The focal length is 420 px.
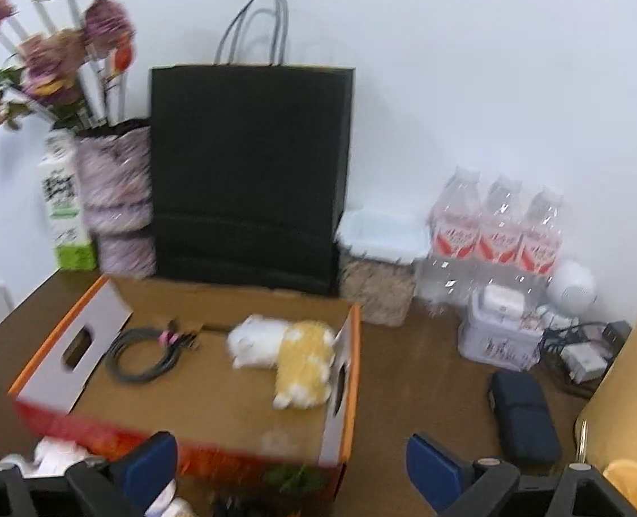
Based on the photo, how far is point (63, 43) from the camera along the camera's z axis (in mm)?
360

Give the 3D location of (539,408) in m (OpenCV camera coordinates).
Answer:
(0.256, 0.158, 0.410)

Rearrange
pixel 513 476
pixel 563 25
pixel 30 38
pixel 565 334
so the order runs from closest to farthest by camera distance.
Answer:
pixel 513 476 → pixel 30 38 → pixel 563 25 → pixel 565 334

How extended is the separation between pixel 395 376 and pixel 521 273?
230 mm

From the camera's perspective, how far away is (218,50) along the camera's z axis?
520mm

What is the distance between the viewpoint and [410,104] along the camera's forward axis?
0.52 meters

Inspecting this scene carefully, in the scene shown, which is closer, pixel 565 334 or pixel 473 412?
pixel 473 412

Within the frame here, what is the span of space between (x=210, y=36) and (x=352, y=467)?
22.06 inches

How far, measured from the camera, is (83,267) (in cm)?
63.4

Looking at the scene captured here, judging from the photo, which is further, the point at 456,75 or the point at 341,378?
the point at 456,75

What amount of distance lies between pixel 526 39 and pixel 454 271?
335mm

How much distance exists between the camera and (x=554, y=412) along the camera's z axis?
442 millimetres

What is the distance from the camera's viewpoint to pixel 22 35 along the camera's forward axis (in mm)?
536

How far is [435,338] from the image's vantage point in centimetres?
54.9

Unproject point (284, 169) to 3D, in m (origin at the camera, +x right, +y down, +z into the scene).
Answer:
(-0.038, -0.103, 0.479)

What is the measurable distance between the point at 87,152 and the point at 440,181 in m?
0.48

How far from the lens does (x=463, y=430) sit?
1.353ft

